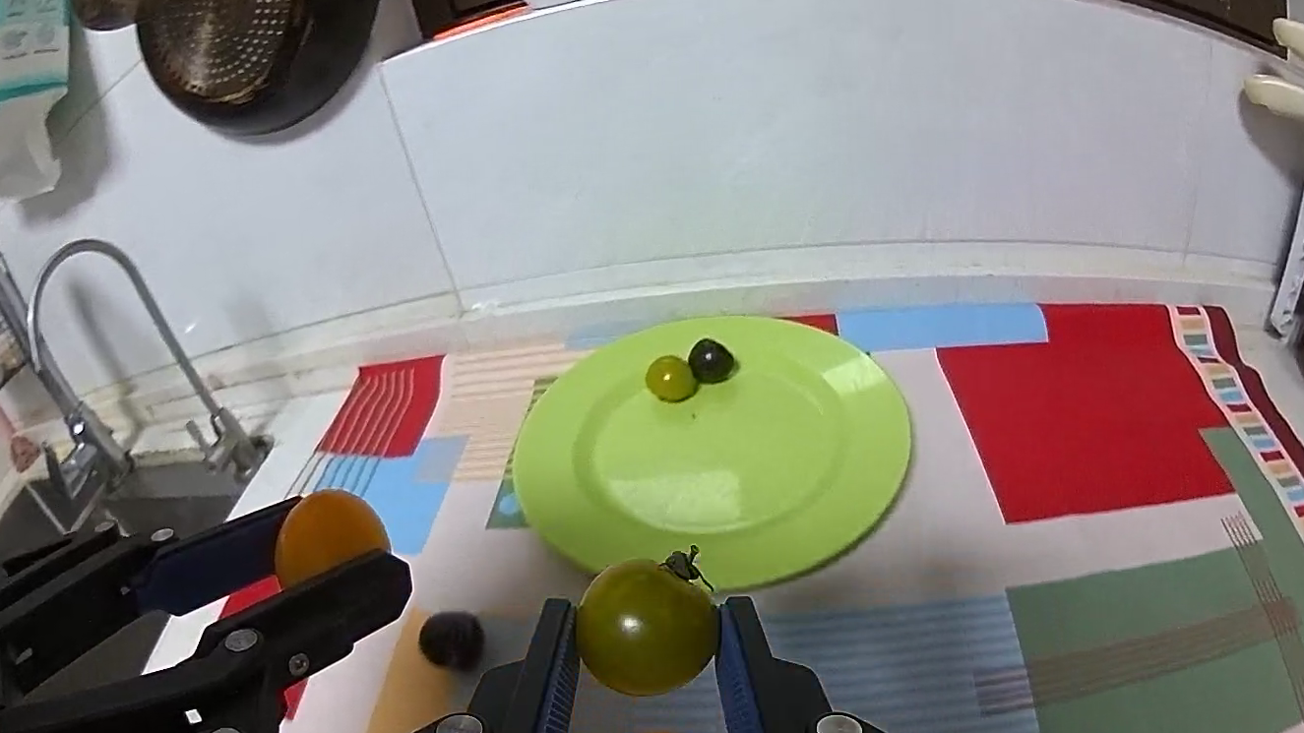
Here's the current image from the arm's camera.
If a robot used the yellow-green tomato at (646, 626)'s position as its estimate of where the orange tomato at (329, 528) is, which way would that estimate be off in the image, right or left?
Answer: Right.
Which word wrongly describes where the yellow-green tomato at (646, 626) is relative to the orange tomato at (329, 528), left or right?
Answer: Left.
